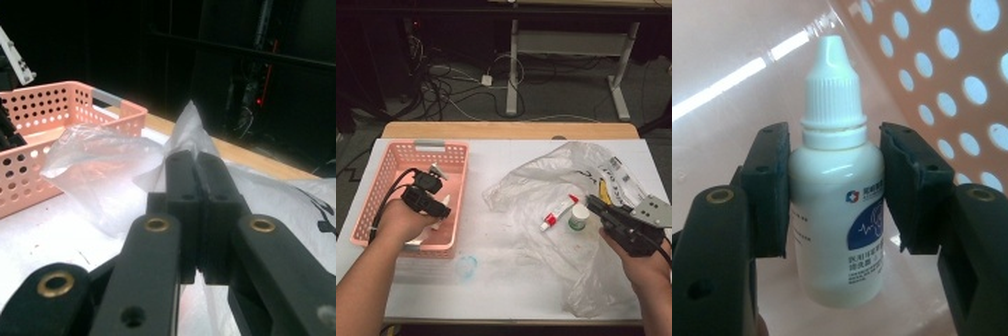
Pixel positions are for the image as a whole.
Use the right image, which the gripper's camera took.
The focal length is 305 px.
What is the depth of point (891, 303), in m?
0.135
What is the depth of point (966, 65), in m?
0.082
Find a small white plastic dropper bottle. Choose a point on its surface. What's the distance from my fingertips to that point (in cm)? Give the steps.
Where the fingertips would meet: at (833, 155), depth ~ 10.8 cm
Small white plastic dropper bottle: at (835, 182), depth ~ 8.6 cm
Ahead = object depth - fingertip depth = 8.6 - 10.8 = -2.2 cm
Right of the fingertips ~ 0.0 cm
Down from the fingertips ~ 0.9 cm
Straight-line distance = sqrt(ahead**2 + right**2 + down**2) = sqrt((-2.2)**2 + 0.0**2 + 0.9**2) = 2.4 cm
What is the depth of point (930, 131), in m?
0.117
